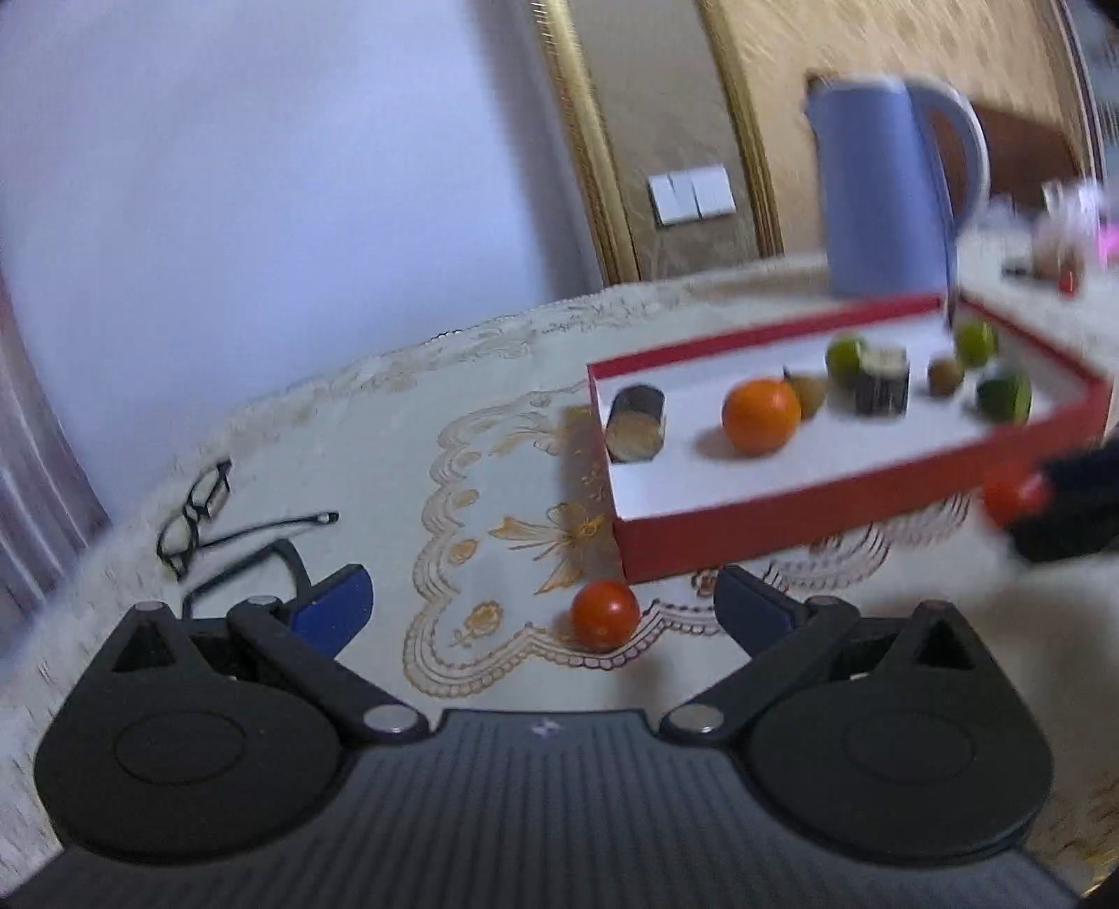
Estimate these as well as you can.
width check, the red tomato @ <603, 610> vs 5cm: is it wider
No

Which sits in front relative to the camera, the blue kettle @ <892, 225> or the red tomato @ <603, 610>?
the red tomato

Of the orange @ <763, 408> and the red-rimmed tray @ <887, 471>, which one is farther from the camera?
Farther: the orange

